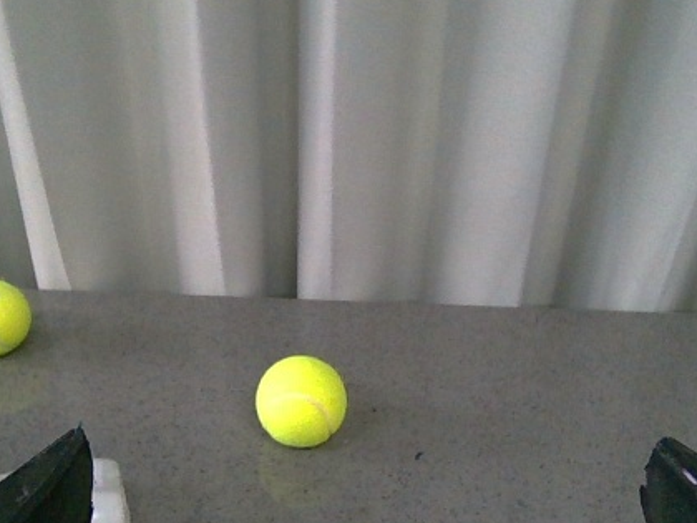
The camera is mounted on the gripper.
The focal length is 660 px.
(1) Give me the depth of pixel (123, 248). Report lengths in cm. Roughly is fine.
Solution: 71 cm
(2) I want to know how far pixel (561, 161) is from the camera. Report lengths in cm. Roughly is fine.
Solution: 66 cm
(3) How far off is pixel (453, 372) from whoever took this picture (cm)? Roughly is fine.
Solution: 60 cm
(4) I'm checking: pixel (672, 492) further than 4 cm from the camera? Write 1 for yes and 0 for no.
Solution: 1
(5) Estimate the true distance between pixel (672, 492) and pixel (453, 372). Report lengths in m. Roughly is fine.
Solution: 0.51 m
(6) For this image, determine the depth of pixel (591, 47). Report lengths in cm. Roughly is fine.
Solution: 61 cm
